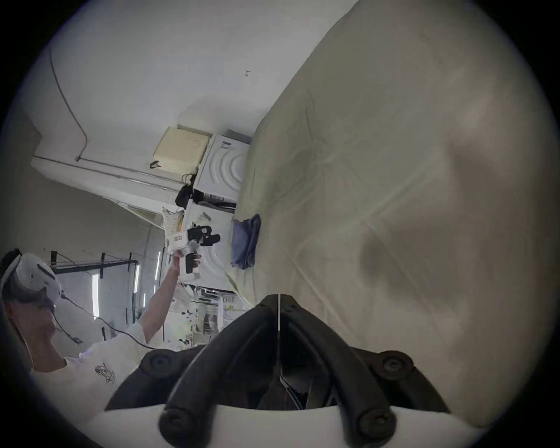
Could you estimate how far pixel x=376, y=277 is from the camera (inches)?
approx. 5.2 inches
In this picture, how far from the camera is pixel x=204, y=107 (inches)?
approx. 41.4 inches
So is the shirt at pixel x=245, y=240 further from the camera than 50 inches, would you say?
nope
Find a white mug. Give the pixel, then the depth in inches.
I can't answer that: there isn't a white mug in the photo.
